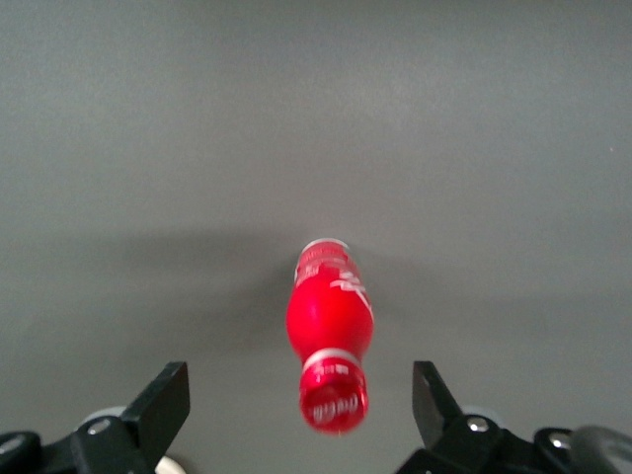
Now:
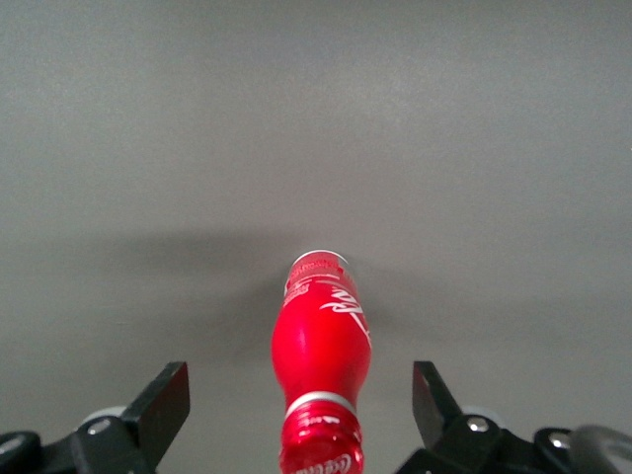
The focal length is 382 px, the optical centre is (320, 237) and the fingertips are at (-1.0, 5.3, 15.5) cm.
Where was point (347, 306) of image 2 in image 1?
[353, 284]
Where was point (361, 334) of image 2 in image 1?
[365, 309]
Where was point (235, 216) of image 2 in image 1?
[248, 209]
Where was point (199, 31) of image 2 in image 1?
[219, 38]
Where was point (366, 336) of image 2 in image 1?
[370, 311]
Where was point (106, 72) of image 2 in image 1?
[134, 75]
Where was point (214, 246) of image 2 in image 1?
[228, 237]
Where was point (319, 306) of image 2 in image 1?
[328, 285]
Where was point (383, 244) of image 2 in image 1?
[385, 234]
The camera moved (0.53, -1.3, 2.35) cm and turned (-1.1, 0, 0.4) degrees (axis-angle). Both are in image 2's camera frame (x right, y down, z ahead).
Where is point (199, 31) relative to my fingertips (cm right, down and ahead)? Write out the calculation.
Match in image 1: (219, 38)
Lens distortion: small
Corrected for the turn = (219, 38) rotated by (1.1, 0, -0.4) degrees = (217, 29)
Shift in x = 217 - 199 = 18 px
Pixels from centre = 217 - 320 = -103 px
Depth = (focal length * move right - pixels from centre * move ahead) / shift = (382 * 0.53 - (-103) * 2.35) / 18 = (202.46 - (-242.05)) / 18 = 444.51 / 18 = 24.7 cm
Right of the camera ~ -7.9 cm
Down from the camera ~ -13.5 cm
From the fingertips = (right, down, depth) - fingertips = (-7.9, -13.5, 24.7) - (-1.0, 5.3, 15.5) = (-6.9, -18.8, 9.2) cm
Is that point where the fingertips would close? no
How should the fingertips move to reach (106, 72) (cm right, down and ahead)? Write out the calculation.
Match in image 1: (134, 75)
Lens distortion: small
Corrected for the turn = (134, 75) rotated by (1.1, 0, -0.4) degrees = (131, 68)
Shift in x = 131 - 106 = 25 px
Pixels from centre = 131 - 320 = -189 px
Depth = (focal length * move right - pixels from centre * move ahead) / shift = (382 * 0.53 - (-189) * 2.35) / 25 = (202.46 - (-444.15)) / 25 = 646.61 / 25 = 25.9 cm
Right of the camera ~ -14.8 cm
Down from the camera ~ -11.3 cm
From the fingertips = (right, down, depth) - fingertips = (-14.8, -11.3, 25.9) - (-1.0, 5.3, 15.5) = (-13.8, -16.6, 10.4) cm
Is that point where the fingertips would close? no
